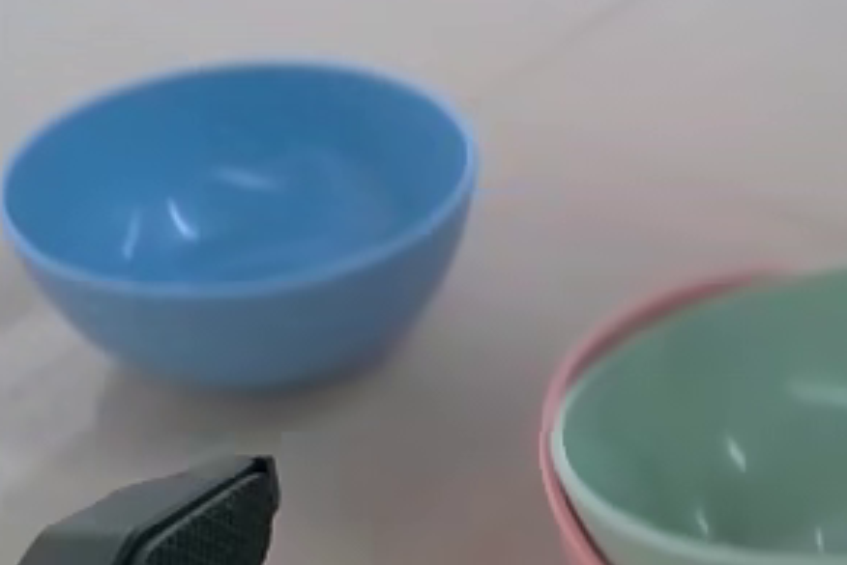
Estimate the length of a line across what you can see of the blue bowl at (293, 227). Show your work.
True size ≈ 12.7 cm
Edge pixels: (7, 227), (462, 227)
Size in the image = 462 - 7 = 455 px
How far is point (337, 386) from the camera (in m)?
0.336
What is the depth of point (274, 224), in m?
0.384
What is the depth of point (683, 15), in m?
0.553
